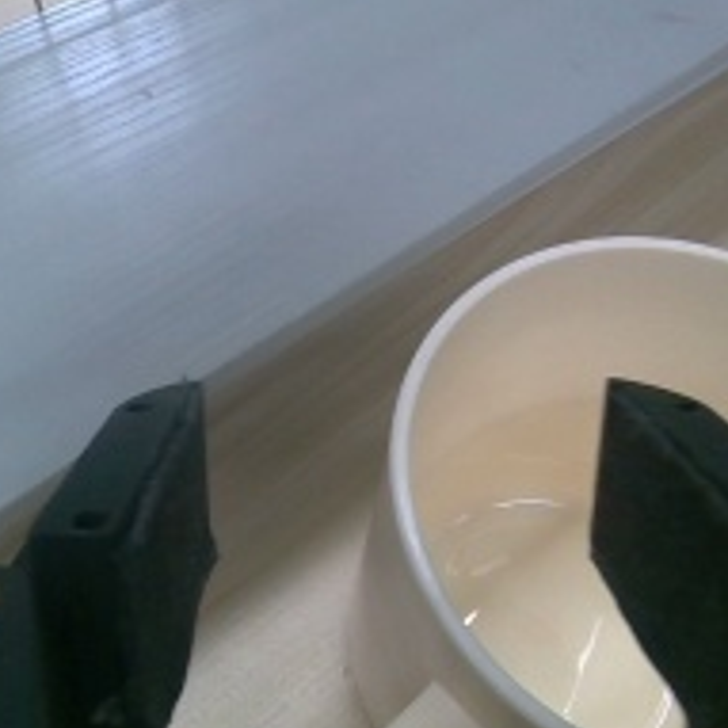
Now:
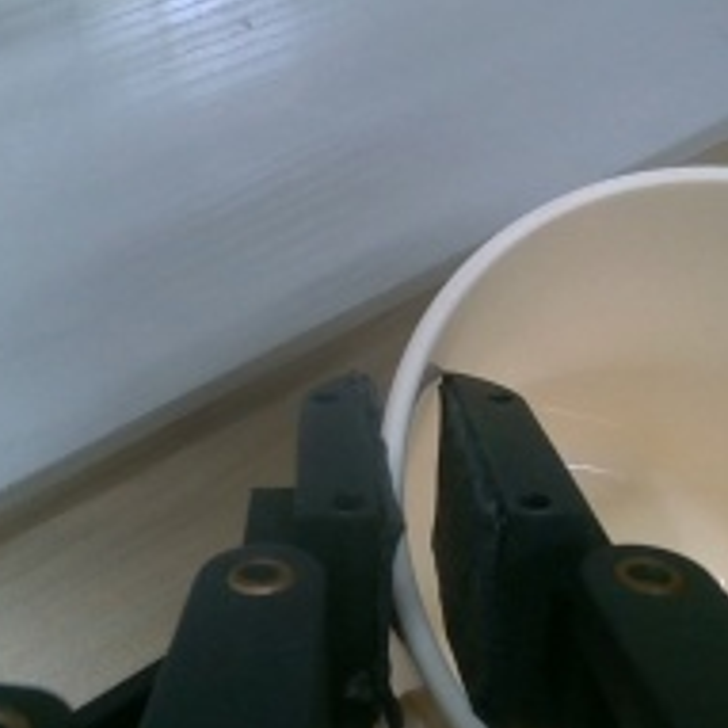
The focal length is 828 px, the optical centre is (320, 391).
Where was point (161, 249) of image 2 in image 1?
[88, 302]
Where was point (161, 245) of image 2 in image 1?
[88, 298]
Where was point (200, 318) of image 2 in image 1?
[130, 359]
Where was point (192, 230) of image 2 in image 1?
[115, 281]
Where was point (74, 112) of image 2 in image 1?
out of view
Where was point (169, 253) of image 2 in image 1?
[96, 304]
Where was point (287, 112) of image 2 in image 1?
[193, 168]
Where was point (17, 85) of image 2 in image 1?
out of view
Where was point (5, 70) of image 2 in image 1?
out of view
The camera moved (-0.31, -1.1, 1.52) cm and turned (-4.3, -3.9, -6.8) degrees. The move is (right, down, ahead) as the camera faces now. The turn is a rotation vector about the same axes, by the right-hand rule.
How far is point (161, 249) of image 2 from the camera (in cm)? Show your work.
Same point in image 1: (88, 302)
Lens distortion: small
With the camera's turn undone = (88, 302) rotated by (4.3, 3.9, 6.8) degrees = (161, 217)
Shift in y = 217 - 249 = -32 px
Pixels from centre = 217 - 391 = -174 px
Depth = (focal length × move down - pixels from centre × move ahead) / shift = (828 × (-1.1) - (-174) × 1.52) / (-32) = (-910.8 - (-264.48)) / (-32) = -646.32 / (-32) = 20.2 cm
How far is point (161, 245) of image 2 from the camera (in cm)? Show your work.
Same point in image 1: (88, 298)
Lens distortion: small
With the camera's turn undone = (88, 298) rotated by (4.3, 3.9, 6.8) degrees = (161, 213)
Shift in y = 213 - 245 = -32 px
Pixels from centre = 213 - 391 = -178 px
Depth = (focal length × move down - pixels from centre × move ahead) / shift = (828 × (-1.1) - (-178) × 1.52) / (-32) = (-910.8 - (-270.56)) / (-32) = -640.24 / (-32) = 20.0 cm
